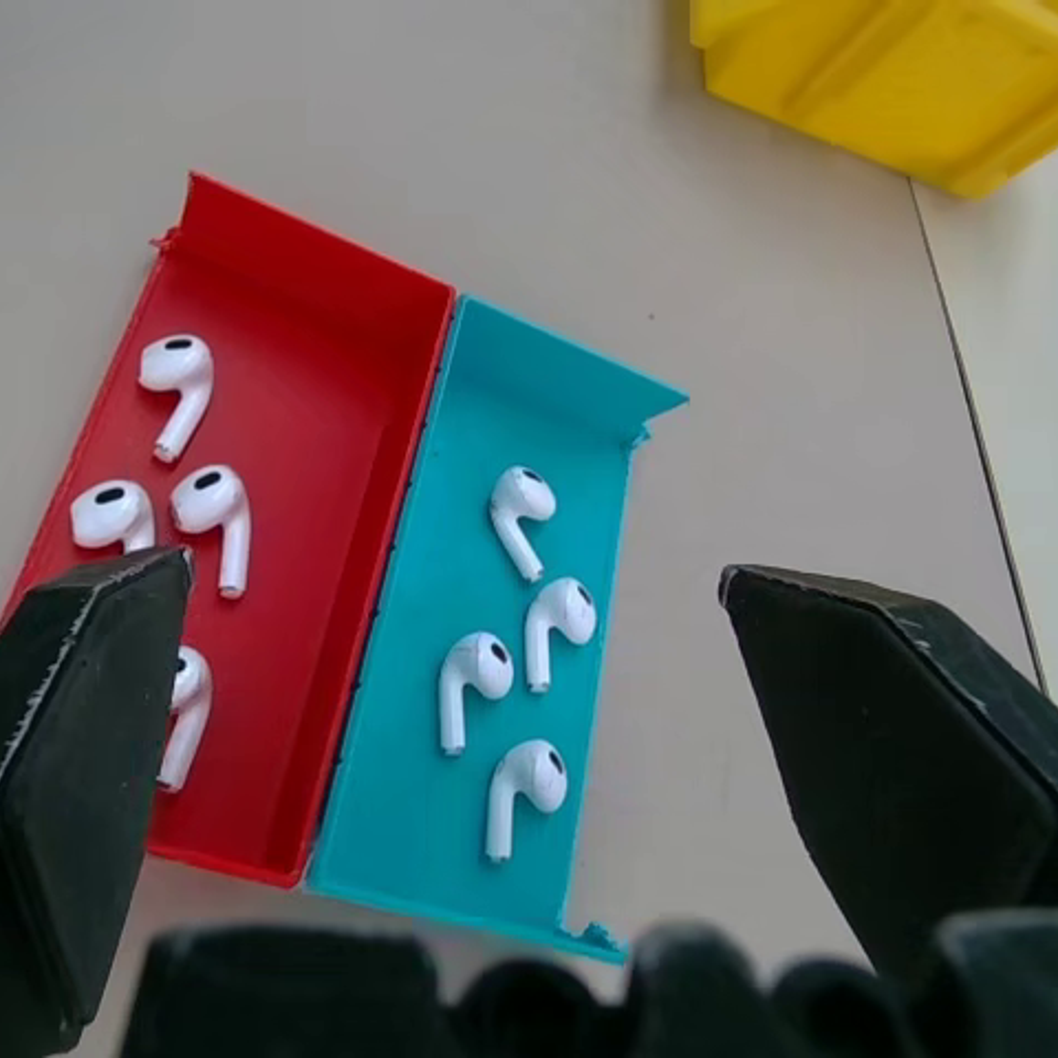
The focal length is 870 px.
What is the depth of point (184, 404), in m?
0.212
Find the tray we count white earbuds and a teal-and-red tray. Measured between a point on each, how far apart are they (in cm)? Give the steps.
Tray we count white earbuds: at (470, 807), depth ~ 21.2 cm
Teal-and-red tray: at (417, 417), depth ~ 21.1 cm
Gap across the image ~ 9.6 cm
Depth gap = 21.2 - 21.1 = 0.1 cm
Total distance = sqrt(gap across the image**2 + depth gap**2) = sqrt(9.6**2 + 0.1**2) = 9.6 cm
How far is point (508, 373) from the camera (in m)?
0.245
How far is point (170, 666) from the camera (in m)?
0.097
